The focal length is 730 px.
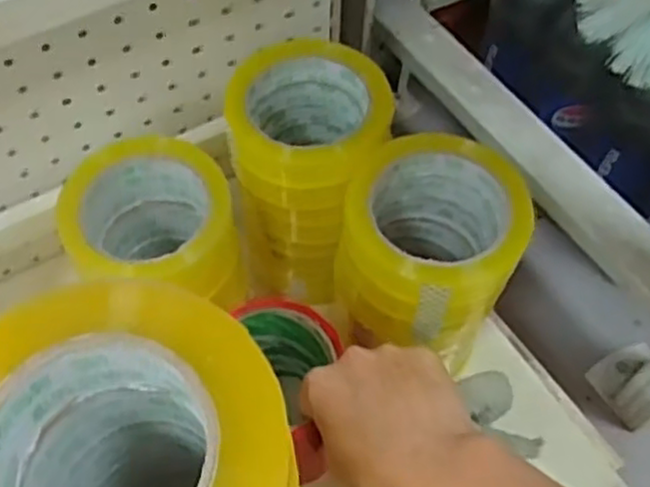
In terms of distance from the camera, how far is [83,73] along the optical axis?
1.573ft

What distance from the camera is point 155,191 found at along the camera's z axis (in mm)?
484

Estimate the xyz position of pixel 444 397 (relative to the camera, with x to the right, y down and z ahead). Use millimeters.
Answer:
(64, 83, 395)

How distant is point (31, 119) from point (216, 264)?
0.17 m

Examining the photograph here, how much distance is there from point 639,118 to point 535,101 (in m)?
0.12

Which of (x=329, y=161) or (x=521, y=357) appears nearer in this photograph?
(x=329, y=161)

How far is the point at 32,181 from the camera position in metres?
0.52

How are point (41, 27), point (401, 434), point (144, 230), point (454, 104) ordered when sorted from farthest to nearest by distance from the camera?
point (454, 104) → point (144, 230) → point (41, 27) → point (401, 434)

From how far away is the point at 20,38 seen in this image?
1.422 feet

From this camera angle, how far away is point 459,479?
0.34 m

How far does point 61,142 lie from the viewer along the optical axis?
515 millimetres

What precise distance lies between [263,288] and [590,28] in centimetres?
35.1

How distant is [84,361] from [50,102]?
10.87 inches

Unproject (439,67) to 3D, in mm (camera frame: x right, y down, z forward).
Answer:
(115, -177, 736)

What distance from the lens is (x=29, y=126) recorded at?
0.49 m

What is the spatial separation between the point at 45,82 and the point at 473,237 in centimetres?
29.7

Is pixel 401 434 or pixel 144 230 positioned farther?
pixel 144 230

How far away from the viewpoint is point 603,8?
285 millimetres

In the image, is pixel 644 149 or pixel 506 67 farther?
pixel 506 67

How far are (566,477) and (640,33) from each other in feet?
1.17

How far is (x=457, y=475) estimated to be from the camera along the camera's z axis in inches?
13.24

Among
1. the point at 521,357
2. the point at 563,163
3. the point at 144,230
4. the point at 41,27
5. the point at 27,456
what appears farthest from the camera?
the point at 563,163

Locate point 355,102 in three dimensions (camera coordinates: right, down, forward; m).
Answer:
(0.020, -0.094, 0.482)
